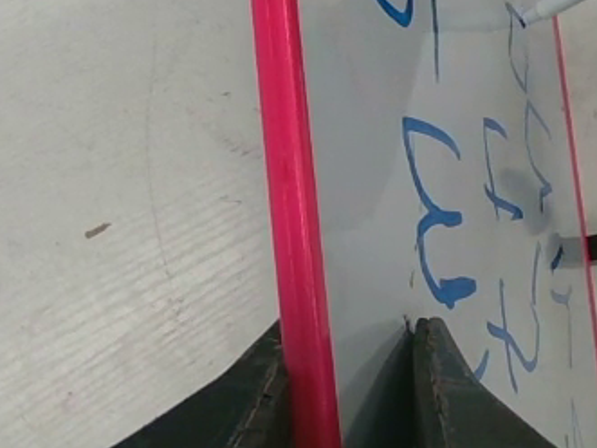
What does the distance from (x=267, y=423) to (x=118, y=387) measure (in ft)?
0.959

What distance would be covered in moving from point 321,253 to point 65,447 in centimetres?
29.7

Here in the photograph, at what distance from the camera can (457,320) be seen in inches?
6.71

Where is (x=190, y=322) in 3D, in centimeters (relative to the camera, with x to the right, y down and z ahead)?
(-5.0, 4.7, 38.1)

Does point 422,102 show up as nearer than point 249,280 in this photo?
Yes

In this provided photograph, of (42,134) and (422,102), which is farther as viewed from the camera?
(42,134)

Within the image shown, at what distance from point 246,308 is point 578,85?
210 millimetres

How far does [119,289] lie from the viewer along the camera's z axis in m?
0.382

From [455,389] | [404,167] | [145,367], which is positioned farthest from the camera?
[145,367]

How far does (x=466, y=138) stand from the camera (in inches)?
7.93

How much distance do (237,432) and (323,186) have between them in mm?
42

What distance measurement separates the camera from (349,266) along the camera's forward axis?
4.81 inches

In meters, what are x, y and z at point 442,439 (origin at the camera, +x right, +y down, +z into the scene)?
(0.017, 0.025, 0.087)

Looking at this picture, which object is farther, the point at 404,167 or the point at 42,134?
the point at 42,134

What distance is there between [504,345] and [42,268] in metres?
0.247

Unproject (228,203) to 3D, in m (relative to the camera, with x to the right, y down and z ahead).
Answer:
(-0.033, -0.010, 0.390)

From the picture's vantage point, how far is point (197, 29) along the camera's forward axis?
1.317 ft

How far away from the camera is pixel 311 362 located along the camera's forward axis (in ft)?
0.359

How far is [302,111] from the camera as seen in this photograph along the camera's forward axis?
0.114 meters

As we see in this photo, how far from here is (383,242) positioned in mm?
137

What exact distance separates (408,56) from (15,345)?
27.5 cm

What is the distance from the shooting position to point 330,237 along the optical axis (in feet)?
0.387

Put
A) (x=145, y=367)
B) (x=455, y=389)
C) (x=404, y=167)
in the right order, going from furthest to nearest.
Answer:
(x=145, y=367) → (x=404, y=167) → (x=455, y=389)
